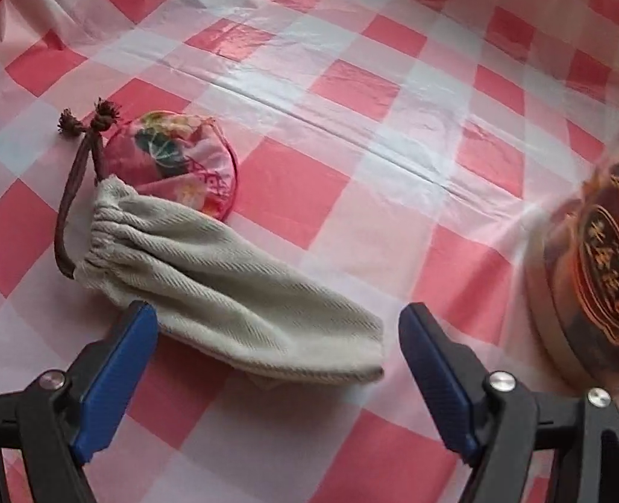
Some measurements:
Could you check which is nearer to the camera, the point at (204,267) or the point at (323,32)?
the point at (204,267)
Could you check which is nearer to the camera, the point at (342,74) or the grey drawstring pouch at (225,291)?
the grey drawstring pouch at (225,291)
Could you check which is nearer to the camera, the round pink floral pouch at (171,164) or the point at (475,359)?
the point at (475,359)
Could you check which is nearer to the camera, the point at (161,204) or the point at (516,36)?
the point at (161,204)
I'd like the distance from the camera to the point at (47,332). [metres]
0.14m
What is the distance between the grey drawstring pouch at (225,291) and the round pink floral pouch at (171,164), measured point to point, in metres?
0.07m
